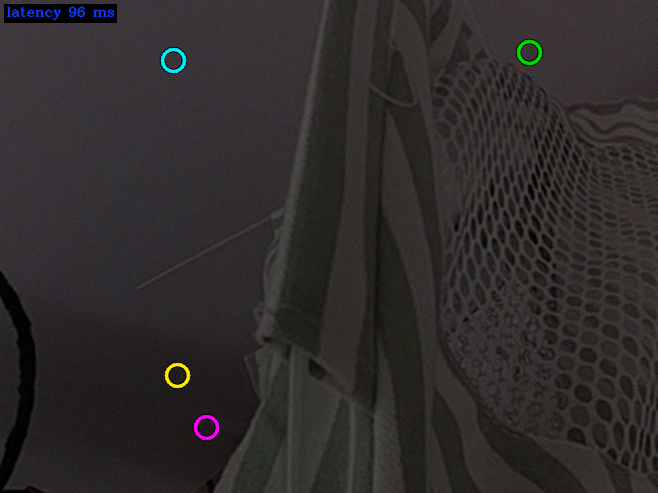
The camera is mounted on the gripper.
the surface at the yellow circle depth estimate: 59.8 centimetres
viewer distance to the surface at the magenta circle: 62.7 centimetres
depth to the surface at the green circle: 58.5 centimetres
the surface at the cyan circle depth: 49.8 centimetres
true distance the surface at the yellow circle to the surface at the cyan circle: 29.9 centimetres
